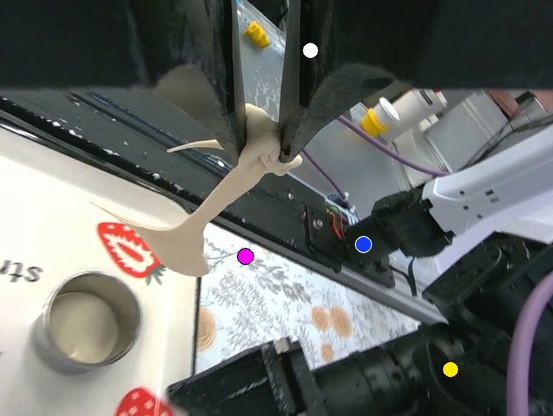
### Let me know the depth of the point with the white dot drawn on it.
~7.1 cm

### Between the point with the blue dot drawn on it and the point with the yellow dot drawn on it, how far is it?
~30.9 cm

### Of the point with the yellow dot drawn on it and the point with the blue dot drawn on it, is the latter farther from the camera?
yes

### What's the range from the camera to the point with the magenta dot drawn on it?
~40.9 cm

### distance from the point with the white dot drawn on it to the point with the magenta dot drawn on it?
~35.1 cm

